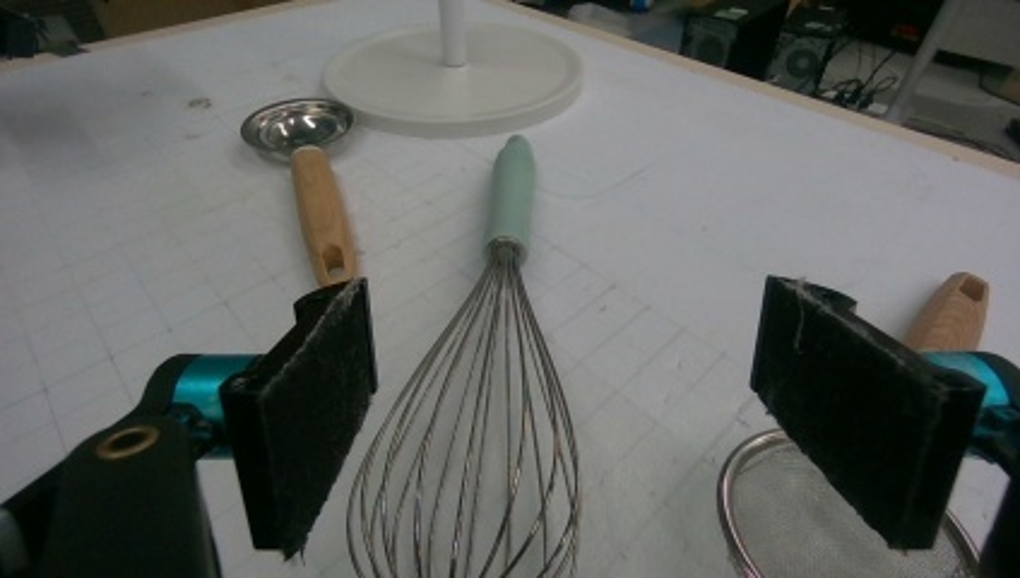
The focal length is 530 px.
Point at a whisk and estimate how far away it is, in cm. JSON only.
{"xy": [465, 492], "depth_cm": 17.7}
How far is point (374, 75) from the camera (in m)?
0.408
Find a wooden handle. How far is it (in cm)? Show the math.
Location: (321, 198)
Edges: (302, 219), (342, 209)
Size in the image = sqrt((342 - 302)**2 + (219 - 209)**2) = 41 px
Actual size ~ 2.0 cm
Distance from the camera = focal length * actual size / size in the image = 530 * 2.0 / 41 = 25.9 cm
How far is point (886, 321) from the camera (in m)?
0.234
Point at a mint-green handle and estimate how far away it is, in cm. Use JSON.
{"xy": [516, 160], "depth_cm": 29.6}
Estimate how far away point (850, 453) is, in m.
0.076
